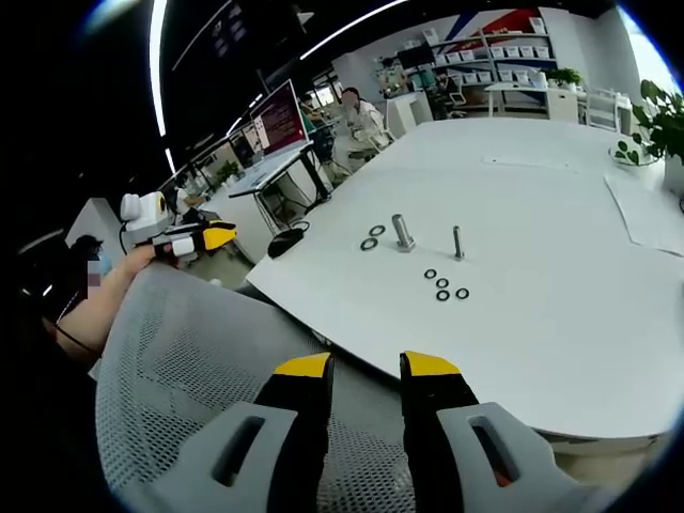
Q: In terms of distance to the camera, which is greater: the washers at pixel (x=442, y=284) or the studs at pixel (x=402, y=232)? Answer in a sentence.
A: Of the washers at pixel (x=442, y=284) and the studs at pixel (x=402, y=232), the more remote from the camera is the studs.
Q: In terms of distance to the camera, which is greater: the surface at (x=540, y=169) or the surface at (x=237, y=119)? Answer in a sentence.
A: Of the surface at (x=540, y=169) and the surface at (x=237, y=119), the more remote from the camera is the surface at (x=237, y=119).
Q: In terms of distance to the camera, which is greater: the surface at (x=509, y=330) or the surface at (x=501, y=173)? Answer in a sentence.
A: Of the surface at (x=509, y=330) and the surface at (x=501, y=173), the more remote from the camera is the surface at (x=501, y=173).
Q: In terms of distance to the camera, which is greater: the surface at (x=473, y=96) or the surface at (x=374, y=232)? Answer in a sentence.
A: Of the surface at (x=473, y=96) and the surface at (x=374, y=232), the more remote from the camera is the surface at (x=473, y=96).
Q: Depth to the surface at (x=286, y=165), please. [meters] Answer in a sentence.
A: The surface at (x=286, y=165) appears at a camera distance of 0.640 m.
Q: What's the spatial distance between the washers at pixel (x=442, y=284) and the studs at pixel (x=402, y=232) in meters? Answer in a sentence.
A: The segment joining the washers at pixel (x=442, y=284) and the studs at pixel (x=402, y=232) has a length of 0.114 m.
